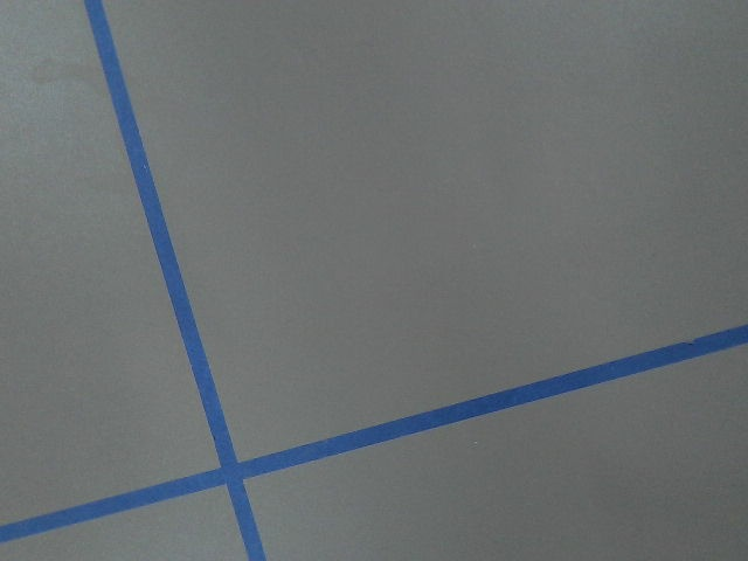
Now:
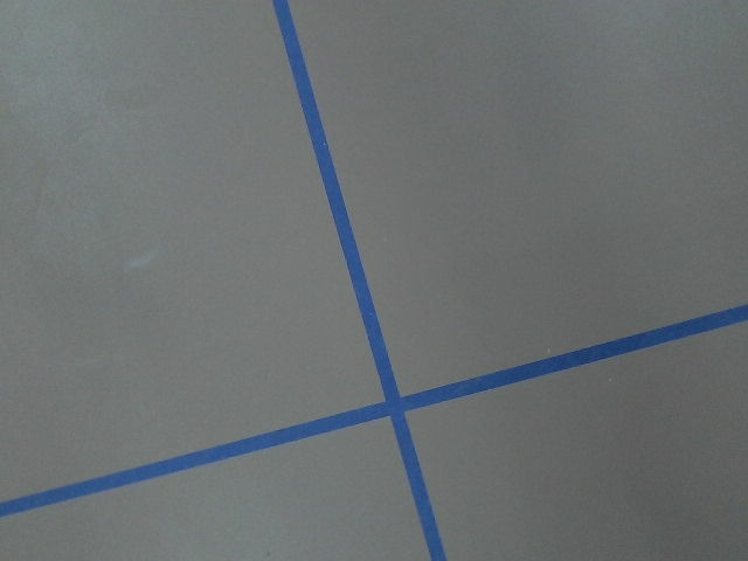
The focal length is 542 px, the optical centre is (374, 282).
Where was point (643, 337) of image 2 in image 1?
[515, 392]
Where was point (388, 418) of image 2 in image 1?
[223, 487]
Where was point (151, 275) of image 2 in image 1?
out of view
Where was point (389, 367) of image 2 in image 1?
[225, 428]
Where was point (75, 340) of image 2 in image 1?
out of view
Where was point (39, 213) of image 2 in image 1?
out of view
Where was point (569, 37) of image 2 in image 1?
[432, 37]
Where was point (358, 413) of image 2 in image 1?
[189, 481]
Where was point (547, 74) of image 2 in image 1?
[406, 81]
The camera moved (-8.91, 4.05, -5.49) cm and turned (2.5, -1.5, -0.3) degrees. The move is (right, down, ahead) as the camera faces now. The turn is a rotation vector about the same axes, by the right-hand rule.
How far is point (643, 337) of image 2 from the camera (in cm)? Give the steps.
Same point in image 1: (515, 392)
Lens distortion: small
With the camera's turn undone = (515, 392) rotated by (-2.5, 1.5, 0.3) degrees = (531, 419)
Disparity in x = 531 − 643 = -112 px
Pixels from centre = 531 − 374 = 157 px
Depth = (focal length × move right − pixels from centre × move ahead) / disparity = (542 × (-8.91) − 157 × (-5.49)) / (-112) = (-4829.22 − (-861.93)) / (-112) = -3967.29 / (-112) = 35.4 cm
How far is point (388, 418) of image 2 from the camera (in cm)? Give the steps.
Same point in image 1: (223, 487)
Lens distortion: small
With the camera's turn undone = (223, 487) rotated by (-2.5, 1.5, 0.3) degrees = (235, 512)
Disparity in x = 235 − 388 = -153 px
Pixels from centre = 235 − 374 = -139 px
Depth = (focal length × move right − pixels from centre × move ahead) / disparity = (542 × (-8.91) − (-139) × (-5.49)) / (-153) = (-4829.22 − 763.11) / (-153) = -5592.33 / (-153) = 36.6 cm
